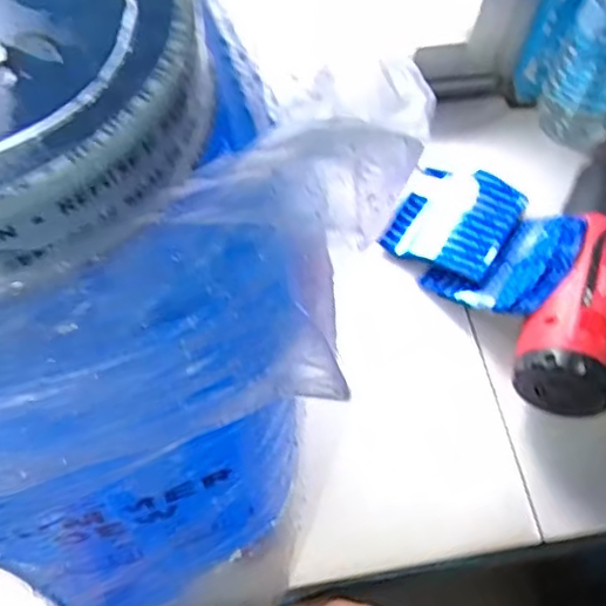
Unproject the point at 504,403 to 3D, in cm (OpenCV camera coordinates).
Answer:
(15.5, 7.7, 57.9)

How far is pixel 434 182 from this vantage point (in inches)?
25.99

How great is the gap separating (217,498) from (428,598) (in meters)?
1.102

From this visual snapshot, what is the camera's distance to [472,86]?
28.45 inches

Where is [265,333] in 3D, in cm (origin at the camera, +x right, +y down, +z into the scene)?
(-1.1, 0.9, 21.3)

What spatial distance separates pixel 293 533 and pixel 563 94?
0.473 meters

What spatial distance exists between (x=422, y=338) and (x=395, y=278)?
0.057 m

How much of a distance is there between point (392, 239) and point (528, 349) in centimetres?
15.1

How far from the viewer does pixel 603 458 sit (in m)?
0.565

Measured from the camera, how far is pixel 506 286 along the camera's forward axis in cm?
57.6

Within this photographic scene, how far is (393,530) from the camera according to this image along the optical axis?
1.760 feet

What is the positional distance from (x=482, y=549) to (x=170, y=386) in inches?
15.57

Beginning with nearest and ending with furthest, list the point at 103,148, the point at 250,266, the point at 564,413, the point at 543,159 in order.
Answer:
the point at 103,148 < the point at 250,266 < the point at 564,413 < the point at 543,159

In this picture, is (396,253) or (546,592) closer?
(396,253)

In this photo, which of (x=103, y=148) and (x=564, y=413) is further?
(x=564, y=413)

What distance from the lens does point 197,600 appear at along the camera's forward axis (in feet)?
1.477

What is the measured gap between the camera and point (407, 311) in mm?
618

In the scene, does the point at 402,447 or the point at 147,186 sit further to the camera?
the point at 402,447

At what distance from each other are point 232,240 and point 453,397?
1.427 feet

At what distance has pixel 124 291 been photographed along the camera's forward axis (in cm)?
16.9

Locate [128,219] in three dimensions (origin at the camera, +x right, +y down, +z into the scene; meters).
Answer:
(-0.038, -0.018, 0.161)

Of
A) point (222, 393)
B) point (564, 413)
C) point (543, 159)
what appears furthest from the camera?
point (543, 159)

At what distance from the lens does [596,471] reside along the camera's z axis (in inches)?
22.17
